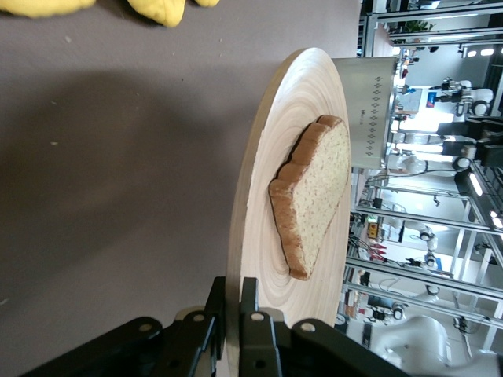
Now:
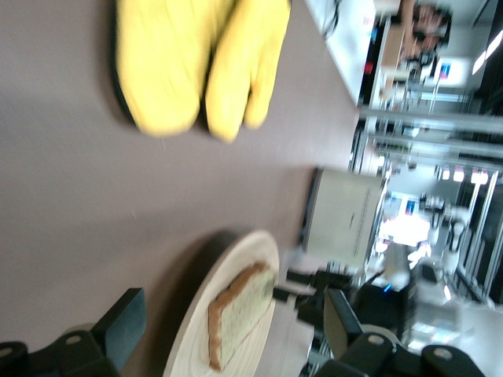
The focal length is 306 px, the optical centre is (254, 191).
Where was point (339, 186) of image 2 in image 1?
[343, 79]
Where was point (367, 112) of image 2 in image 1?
out of view
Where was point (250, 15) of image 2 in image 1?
out of view
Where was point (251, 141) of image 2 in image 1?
[213, 29]
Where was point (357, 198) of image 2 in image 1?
[367, 89]
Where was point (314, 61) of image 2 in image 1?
out of view
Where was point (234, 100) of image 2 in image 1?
out of view
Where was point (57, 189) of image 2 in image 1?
out of view
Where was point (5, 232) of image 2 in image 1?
out of view
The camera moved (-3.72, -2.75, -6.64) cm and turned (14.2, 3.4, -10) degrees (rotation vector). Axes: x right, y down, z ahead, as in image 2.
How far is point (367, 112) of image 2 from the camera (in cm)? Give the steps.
In image 1: out of view, so can't triangulate
Depth by eye ≈ 133.3 cm
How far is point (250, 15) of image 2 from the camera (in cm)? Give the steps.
In image 1: out of view, so can't triangulate
Depth by eye ≈ 29.3 cm
